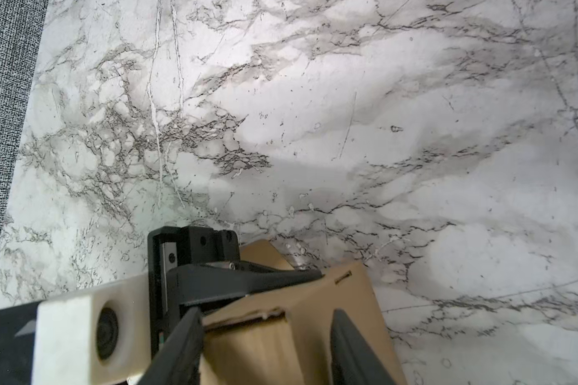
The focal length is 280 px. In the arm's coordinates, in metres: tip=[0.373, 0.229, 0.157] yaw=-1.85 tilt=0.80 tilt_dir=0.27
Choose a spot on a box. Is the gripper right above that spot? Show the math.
Box: at (265, 361)
Spot straight below the gripper: (272, 329)
Gap right in the image ≈ 0.002 m
Gap up in the image ≈ -0.007 m
Image right, in the arm's axes = (cos(yaw), sin(yaw)) = (cos(-1.85), sin(-1.85)) = (-0.276, -0.961)
Image up, in the arm's axes = (-sin(yaw), cos(yaw)) = (0.961, -0.276)
Move = gap right × image right + gap up × image up = 0.002 × (-0.276, -0.961) + (-0.007) × (0.961, -0.276) = (-0.007, 0.000) m
Target = tip + move = (0.373, 0.229) + (-0.007, 0.000) = (0.366, 0.229) m
Length of the move = √((-0.007)² + 0.000²) = 0.007 m
Lined up (within 0.02 m)? 0.007 < 0.02, so yes
